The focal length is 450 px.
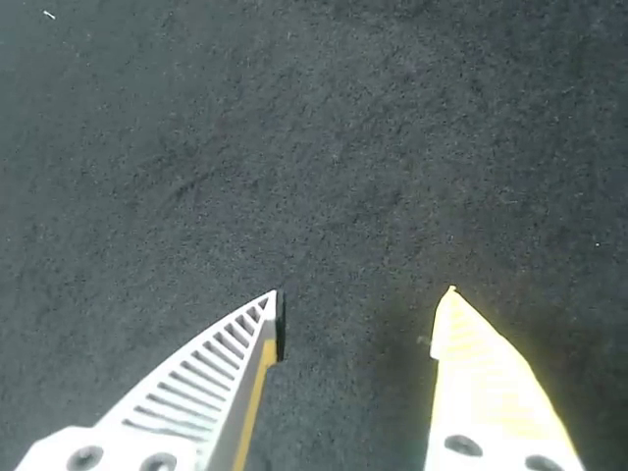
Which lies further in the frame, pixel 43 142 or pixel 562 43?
pixel 43 142

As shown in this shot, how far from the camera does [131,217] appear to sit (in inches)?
7.75

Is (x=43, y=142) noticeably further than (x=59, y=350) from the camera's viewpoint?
Yes

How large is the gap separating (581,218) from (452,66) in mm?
76

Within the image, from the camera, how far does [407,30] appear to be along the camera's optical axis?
19.0cm

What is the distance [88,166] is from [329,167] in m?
0.12

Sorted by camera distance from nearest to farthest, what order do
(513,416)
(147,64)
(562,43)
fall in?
1. (513,416)
2. (562,43)
3. (147,64)

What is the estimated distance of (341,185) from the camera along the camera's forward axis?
7.00 inches

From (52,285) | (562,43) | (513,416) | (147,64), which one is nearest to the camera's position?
(513,416)

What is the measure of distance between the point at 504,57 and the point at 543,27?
19 millimetres

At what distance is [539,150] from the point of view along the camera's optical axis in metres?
0.16

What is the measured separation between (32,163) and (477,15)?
21.4 centimetres

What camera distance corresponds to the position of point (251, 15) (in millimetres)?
212

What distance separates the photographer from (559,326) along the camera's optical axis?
0.15m

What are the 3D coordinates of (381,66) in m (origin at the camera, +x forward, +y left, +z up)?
(0.188, -0.033, 0.069)

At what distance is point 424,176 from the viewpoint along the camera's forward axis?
0.17 metres

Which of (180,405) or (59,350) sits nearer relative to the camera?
(180,405)

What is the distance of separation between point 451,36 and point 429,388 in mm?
138

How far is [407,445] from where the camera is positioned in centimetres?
14.8

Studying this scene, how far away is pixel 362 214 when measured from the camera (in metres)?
0.17

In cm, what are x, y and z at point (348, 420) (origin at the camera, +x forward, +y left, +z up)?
(15.4, -1.6, -6.5)

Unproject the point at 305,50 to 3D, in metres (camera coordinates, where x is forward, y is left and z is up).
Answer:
(0.199, -0.001, 0.080)
